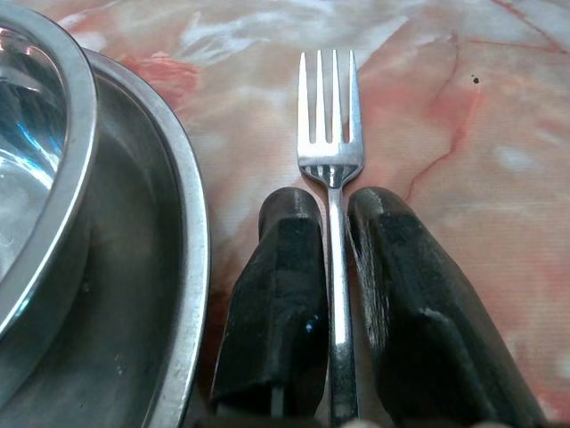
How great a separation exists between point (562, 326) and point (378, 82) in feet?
0.354

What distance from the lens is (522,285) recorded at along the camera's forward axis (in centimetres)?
10.1

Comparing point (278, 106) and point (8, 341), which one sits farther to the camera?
point (278, 106)

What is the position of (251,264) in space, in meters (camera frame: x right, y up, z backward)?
(-0.007, -0.012, -0.074)

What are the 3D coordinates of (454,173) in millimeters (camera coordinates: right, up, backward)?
(58, 12, -124)

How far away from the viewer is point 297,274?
0.214ft

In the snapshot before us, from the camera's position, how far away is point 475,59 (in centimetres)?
15.9

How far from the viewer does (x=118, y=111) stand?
107 millimetres

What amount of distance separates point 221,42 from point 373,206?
0.133 meters

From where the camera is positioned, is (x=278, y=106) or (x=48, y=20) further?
(x=278, y=106)

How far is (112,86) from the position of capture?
4.12 inches

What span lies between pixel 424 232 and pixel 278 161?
6.5 cm

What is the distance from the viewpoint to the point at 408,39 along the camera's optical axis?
0.556 ft

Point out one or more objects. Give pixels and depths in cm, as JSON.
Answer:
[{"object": "fork", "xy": [331, 159], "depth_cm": 12.9}]

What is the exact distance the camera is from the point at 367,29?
176 mm

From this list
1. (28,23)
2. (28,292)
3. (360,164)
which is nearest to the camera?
(28,292)

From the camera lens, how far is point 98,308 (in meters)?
0.094

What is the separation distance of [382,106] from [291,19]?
79mm
